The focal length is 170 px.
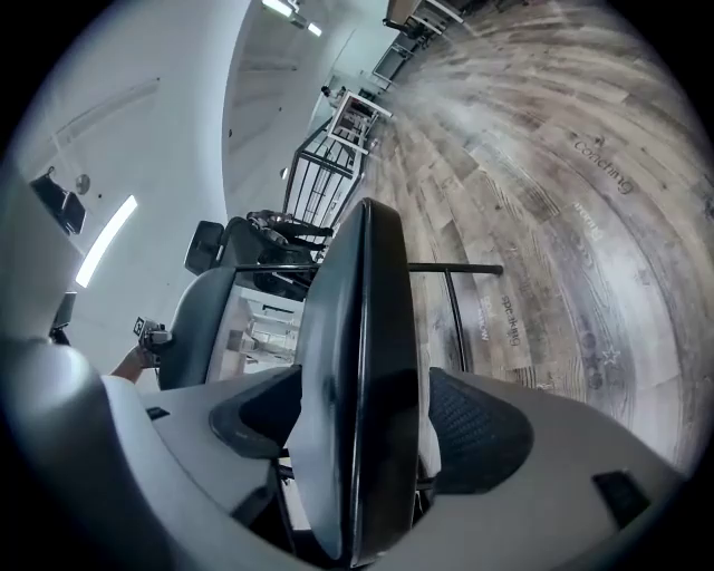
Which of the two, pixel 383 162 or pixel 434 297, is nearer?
pixel 434 297

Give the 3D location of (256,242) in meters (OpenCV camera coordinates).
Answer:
(-0.711, -0.300, 1.024)

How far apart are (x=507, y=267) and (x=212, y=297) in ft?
2.60

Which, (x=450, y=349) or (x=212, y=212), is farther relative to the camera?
(x=212, y=212)

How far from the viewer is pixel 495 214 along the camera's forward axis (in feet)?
1.38

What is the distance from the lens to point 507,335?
32.8cm

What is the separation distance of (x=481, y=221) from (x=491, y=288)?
0.758 feet

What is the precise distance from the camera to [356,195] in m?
2.15

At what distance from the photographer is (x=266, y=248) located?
109.1cm

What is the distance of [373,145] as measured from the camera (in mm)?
2233

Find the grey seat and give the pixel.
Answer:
[363,335]

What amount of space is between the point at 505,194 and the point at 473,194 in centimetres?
13.3

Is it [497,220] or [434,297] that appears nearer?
[497,220]

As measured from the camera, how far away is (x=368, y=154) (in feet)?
7.68

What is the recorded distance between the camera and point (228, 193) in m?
2.48

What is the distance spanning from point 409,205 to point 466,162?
37.4 centimetres

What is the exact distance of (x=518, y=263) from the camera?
1.116ft

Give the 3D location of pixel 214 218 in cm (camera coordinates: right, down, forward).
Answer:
(-317.4, -149.7, 285.6)
